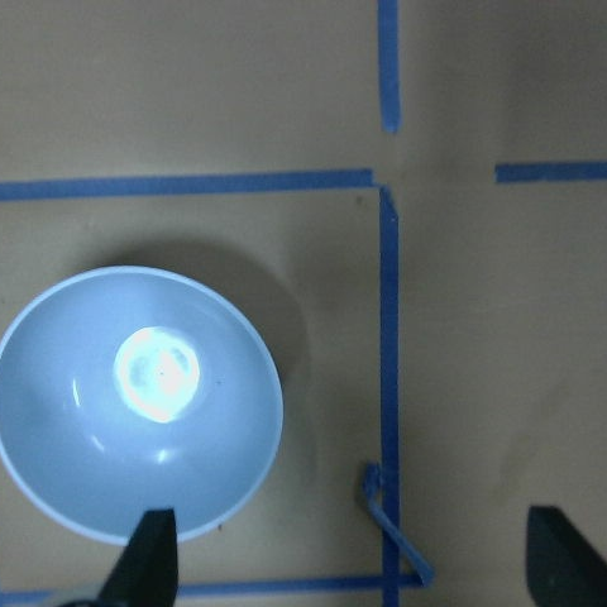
What is the forward (approach-axis) distance from the jaw tips to the blue bowl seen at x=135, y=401? No need to be exact. Answer: 167 mm in the pointing direction.
Should the jaws be shifted right to match up with the blue bowl? Answer: Nope.
